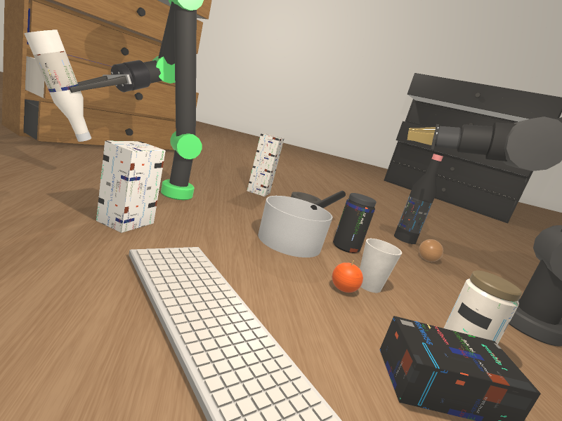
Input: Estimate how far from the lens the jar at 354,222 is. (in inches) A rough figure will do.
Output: Close to 34 inches.
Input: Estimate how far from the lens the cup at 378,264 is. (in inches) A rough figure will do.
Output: Close to 27 inches.
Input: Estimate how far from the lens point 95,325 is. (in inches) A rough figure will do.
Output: Close to 17 inches.
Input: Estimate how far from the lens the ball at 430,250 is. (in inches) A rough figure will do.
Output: Close to 38 inches.
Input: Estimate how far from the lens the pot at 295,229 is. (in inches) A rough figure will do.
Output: Close to 30 inches.
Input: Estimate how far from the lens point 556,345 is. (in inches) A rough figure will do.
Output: Close to 27 inches.
